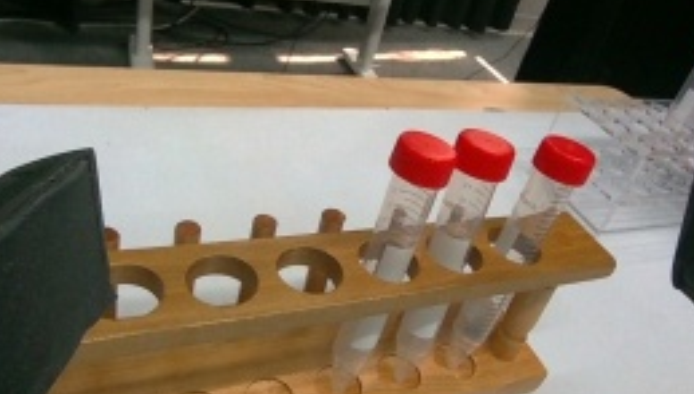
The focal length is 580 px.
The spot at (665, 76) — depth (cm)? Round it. 138 centimetres.
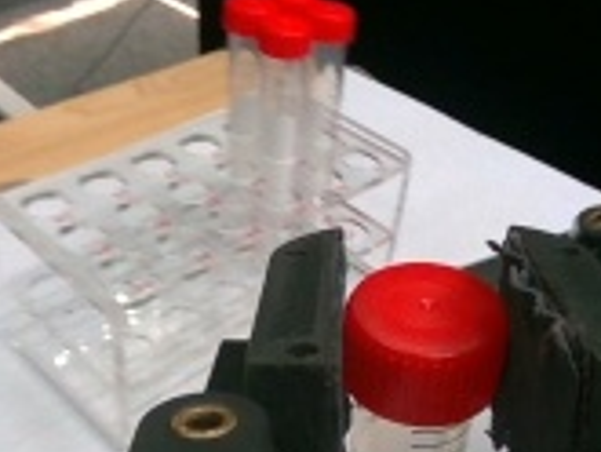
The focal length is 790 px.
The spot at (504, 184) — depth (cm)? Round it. 47 centimetres.
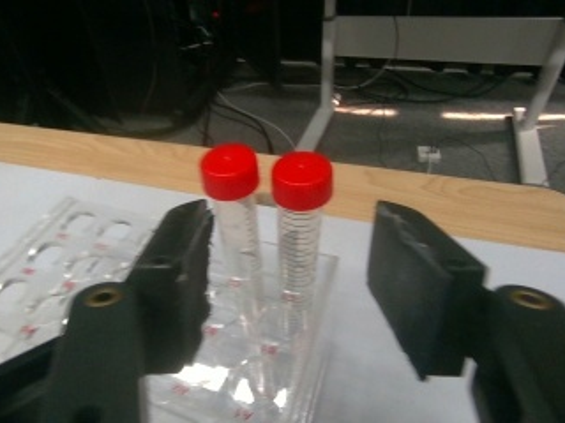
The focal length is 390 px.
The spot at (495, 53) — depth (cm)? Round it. 137 centimetres.
